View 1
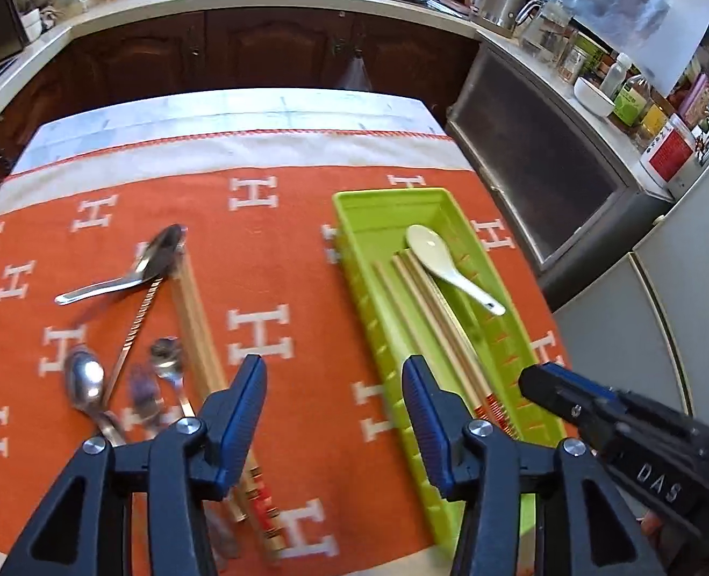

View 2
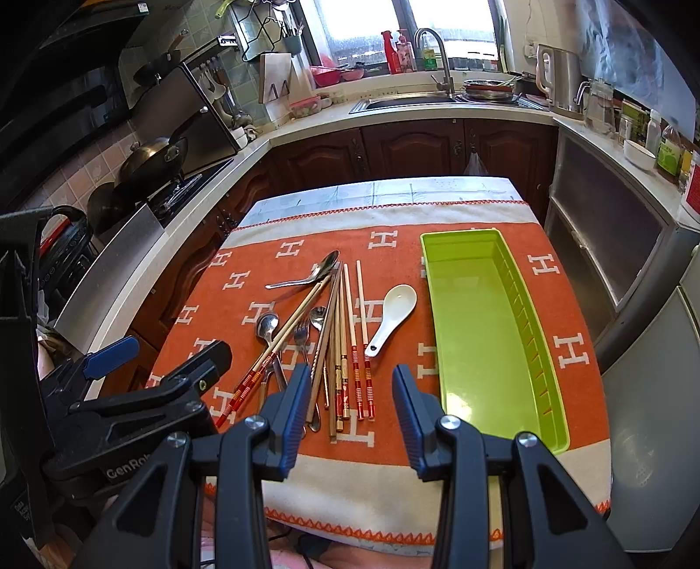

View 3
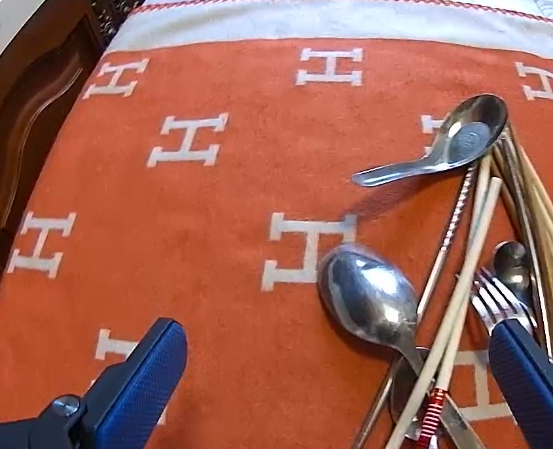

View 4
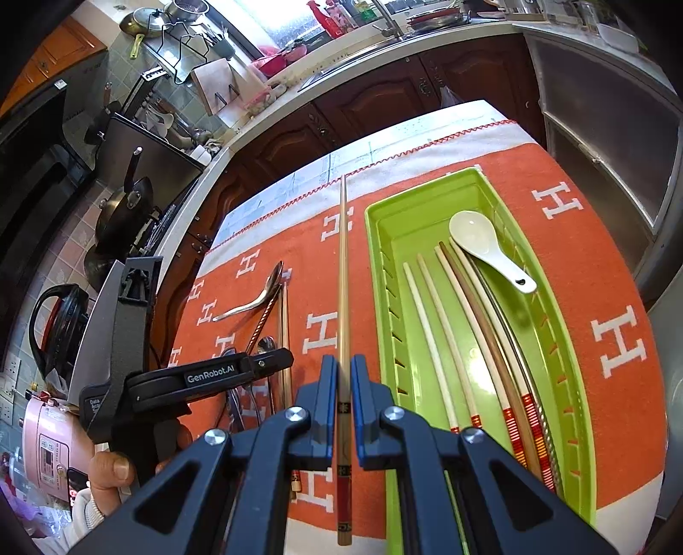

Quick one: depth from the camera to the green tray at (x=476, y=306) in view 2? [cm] 31.2 cm
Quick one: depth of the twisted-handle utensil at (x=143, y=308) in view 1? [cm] 22.4 cm
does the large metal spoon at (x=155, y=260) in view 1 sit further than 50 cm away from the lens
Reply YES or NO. NO
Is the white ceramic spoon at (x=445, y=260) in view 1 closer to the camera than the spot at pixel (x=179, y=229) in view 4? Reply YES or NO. YES
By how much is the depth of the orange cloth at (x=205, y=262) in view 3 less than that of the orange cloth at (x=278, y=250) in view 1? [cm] 7.0 cm
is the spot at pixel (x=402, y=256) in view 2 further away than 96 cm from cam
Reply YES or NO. NO
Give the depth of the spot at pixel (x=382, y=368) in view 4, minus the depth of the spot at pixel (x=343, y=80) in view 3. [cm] -11.4 cm
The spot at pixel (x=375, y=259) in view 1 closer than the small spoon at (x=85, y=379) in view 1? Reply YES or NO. NO
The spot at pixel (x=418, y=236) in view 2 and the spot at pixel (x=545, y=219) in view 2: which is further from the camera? The spot at pixel (x=545, y=219) in view 2
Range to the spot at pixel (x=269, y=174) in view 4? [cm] 89.8 cm
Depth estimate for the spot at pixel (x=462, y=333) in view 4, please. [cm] 18.1 cm
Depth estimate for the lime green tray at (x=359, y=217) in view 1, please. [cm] 29.5 cm
